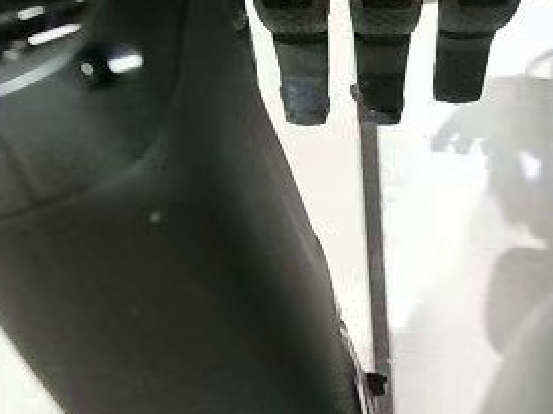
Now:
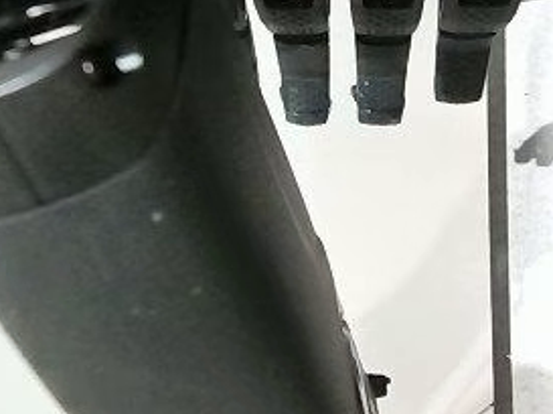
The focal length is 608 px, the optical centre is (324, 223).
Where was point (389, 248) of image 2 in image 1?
hidden
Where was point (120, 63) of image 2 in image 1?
on the gripper
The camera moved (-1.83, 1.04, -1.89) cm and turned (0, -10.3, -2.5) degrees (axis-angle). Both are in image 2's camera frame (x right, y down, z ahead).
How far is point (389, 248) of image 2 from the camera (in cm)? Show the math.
Match in image 1: hidden, so can't triangulate
Depth ~ 49.6 cm
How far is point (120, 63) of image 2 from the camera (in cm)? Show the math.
Match in image 1: it moves with the camera, so can't triangulate
Depth ~ 5.1 cm
